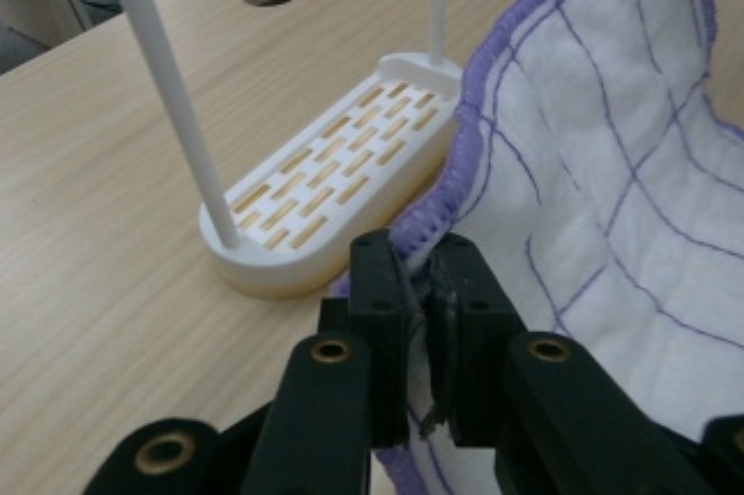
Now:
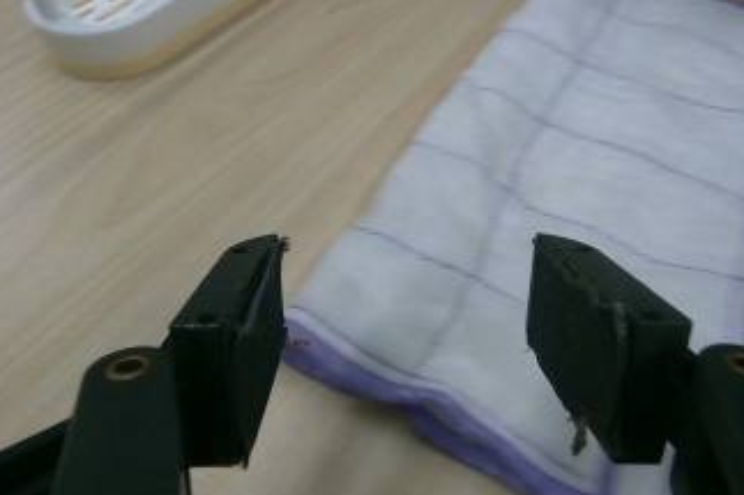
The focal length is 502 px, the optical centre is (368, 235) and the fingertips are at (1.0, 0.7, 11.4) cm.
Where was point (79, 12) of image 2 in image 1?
[246, 219]
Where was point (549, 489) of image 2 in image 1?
out of view
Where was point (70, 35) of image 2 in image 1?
[254, 266]
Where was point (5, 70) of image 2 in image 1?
[171, 284]
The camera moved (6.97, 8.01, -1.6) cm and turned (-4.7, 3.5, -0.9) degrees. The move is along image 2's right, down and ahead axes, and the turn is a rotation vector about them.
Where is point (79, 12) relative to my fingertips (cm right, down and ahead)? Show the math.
In image 1: (246, 219)
Lens distortion: small
With the camera's turn undone = (246, 219) rotated by (4.7, -3.5, 0.9) degrees = (213, 175)
Shift in y = 175 - 12 = 163 px
Pixels from centre = 175 - 235 = -60 px
Depth = (focal length × move down - pixels from centre × move ahead) / shift = (502 × 8.01 - (-60) × (-1.6)) / 163 = (4021.02 - 96) / 163 = 3925.02 / 163 = 24.1 cm
Right of the camera ≈ -14.1 cm
Down from the camera ≈ -10.8 cm
From the fingertips = (right, down, depth) - fingertips = (-14.1, -10.8, 24.1) - (1.0, 0.7, 11.4) = (-15.1, -11.5, 12.7) cm
Would closing now pinch that exact spot? no
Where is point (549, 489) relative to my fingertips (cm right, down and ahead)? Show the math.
In image 1: out of view, so can't triangulate
Depth by eye ≈ 13.4 cm
Right of the camera = (x - centre x) × depth / focal length = (549 - 368) × 13.4 / 502 = 4.8 cm
Down from the camera = (y - centre y) × depth / focal length = (489 - 235) × 13.4 / 502 = 6.8 cm
From the fingertips = (right, down, depth) - fingertips = (4.8, 6.8, 13.4) - (1.0, 0.7, 11.4) = (3.8, 6.1, 2.0) cm
Would closing now pinch that exact spot? no
